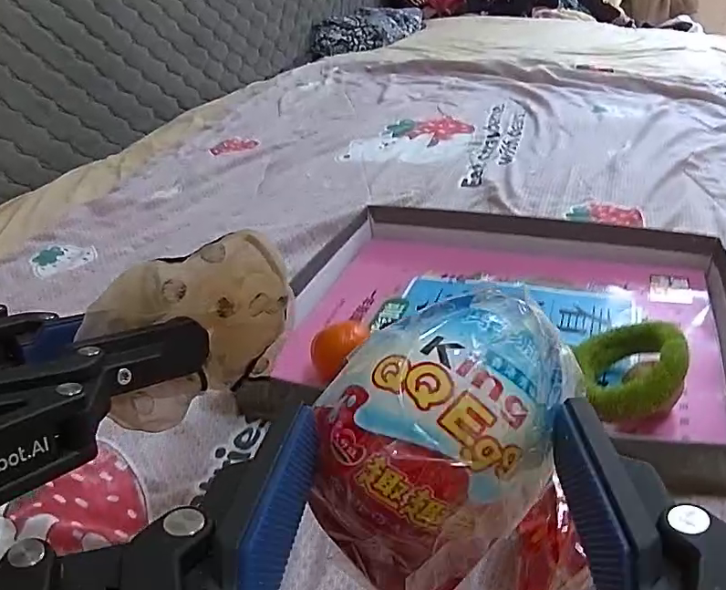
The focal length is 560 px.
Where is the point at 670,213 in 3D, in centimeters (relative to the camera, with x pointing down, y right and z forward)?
(-7.5, 28.9, 46.8)

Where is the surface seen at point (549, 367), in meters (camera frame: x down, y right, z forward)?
(0.016, 0.041, 0.118)

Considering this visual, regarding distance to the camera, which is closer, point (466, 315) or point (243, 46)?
point (466, 315)

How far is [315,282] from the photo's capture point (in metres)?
0.420

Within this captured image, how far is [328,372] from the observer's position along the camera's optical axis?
0.332 m

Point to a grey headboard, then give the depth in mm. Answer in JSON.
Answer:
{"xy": [33, 31], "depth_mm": 699}

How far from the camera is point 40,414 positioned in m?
0.111

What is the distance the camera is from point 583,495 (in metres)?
0.090

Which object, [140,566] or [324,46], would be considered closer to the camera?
[140,566]

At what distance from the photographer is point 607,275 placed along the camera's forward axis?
15.61 inches

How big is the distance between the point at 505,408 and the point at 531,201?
45.0 cm

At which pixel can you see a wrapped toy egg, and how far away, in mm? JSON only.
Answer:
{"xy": [443, 433], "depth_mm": 105}

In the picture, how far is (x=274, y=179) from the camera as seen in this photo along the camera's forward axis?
0.624m

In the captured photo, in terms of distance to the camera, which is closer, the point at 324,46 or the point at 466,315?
the point at 466,315

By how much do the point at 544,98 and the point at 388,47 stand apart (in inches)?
26.93

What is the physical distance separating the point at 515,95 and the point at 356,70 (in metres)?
0.381

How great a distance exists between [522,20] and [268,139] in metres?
1.192

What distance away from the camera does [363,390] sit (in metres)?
0.115

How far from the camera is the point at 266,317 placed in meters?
0.190
